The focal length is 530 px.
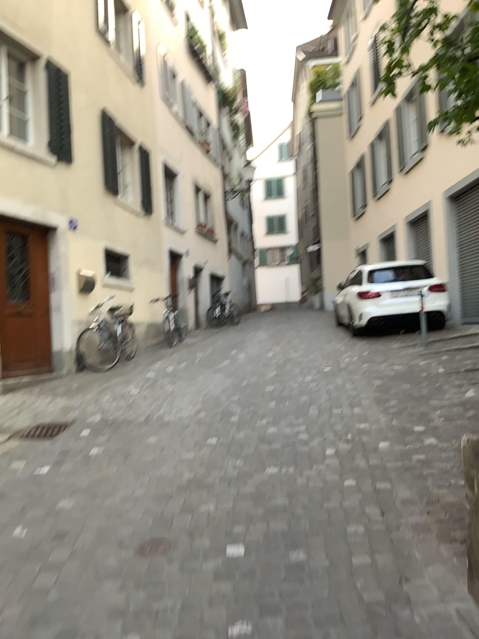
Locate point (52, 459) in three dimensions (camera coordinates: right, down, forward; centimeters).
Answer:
(-144, 108, 408)

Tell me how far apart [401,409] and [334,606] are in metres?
2.77

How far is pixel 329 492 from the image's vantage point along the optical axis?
313cm

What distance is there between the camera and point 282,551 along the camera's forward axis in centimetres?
252

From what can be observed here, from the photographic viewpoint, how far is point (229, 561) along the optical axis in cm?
247

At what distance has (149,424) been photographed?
4.86 m

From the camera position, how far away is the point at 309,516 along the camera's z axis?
2840mm

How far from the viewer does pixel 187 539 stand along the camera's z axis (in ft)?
8.92

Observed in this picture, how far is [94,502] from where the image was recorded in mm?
3277

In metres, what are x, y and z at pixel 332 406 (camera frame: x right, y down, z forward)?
(0.85, 0.83, 4.95)

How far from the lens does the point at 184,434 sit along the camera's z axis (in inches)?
177

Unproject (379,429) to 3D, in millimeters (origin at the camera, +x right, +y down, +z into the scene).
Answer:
(1086, 874, 4176)

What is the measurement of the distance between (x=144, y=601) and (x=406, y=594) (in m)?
1.07

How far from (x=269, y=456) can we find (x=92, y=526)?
1.34 m

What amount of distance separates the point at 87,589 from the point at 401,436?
2.48 metres

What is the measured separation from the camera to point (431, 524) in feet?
8.66
